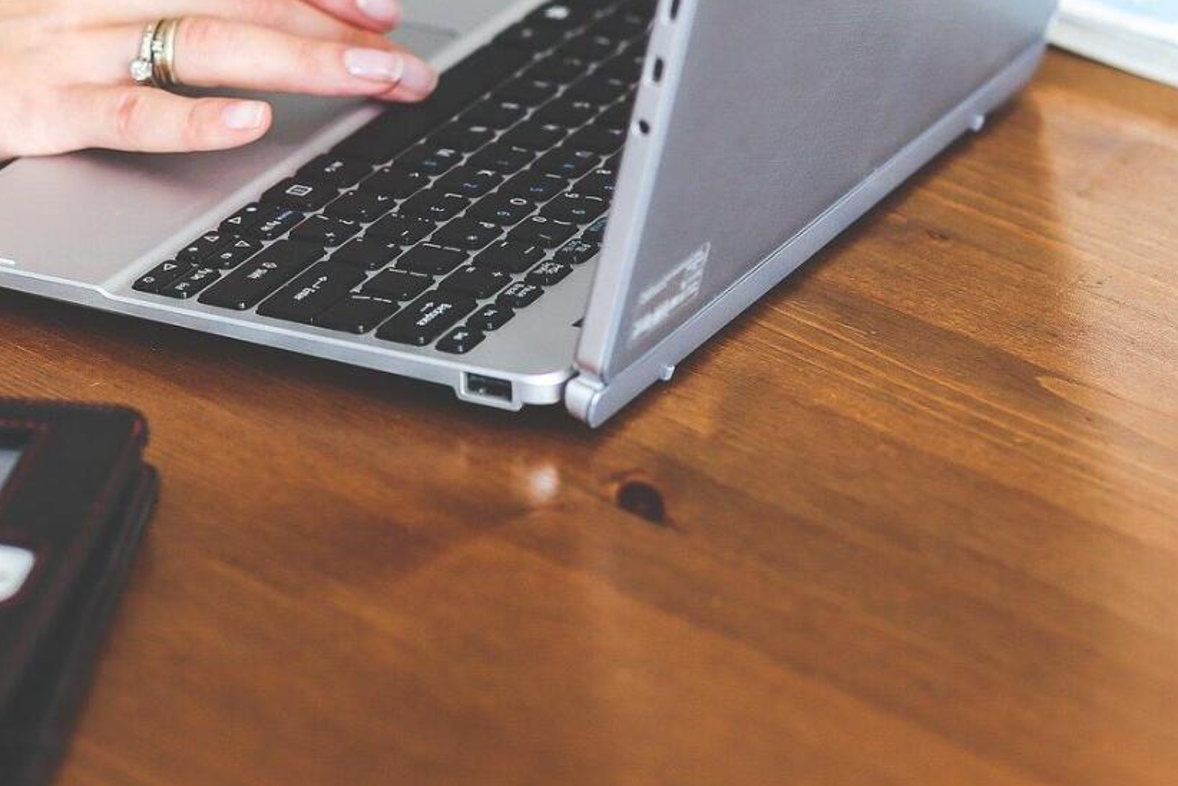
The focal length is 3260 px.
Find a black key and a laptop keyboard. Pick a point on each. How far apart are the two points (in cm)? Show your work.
Black key: pixel (261, 277), depth ≈ 76.9 cm
Laptop keyboard: pixel (447, 187), depth ≈ 80.9 cm
Difference in the image plane ≈ 4.9 cm
Depth difference = 80.9 − 76.9 = 4.0 cm
Straight-line distance = √(difference in the image plane² + depth difference²) = √(4.9² + 4.0²) = 6.3 cm
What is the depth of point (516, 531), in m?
0.702
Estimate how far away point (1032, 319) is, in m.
0.774
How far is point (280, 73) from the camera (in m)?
0.841
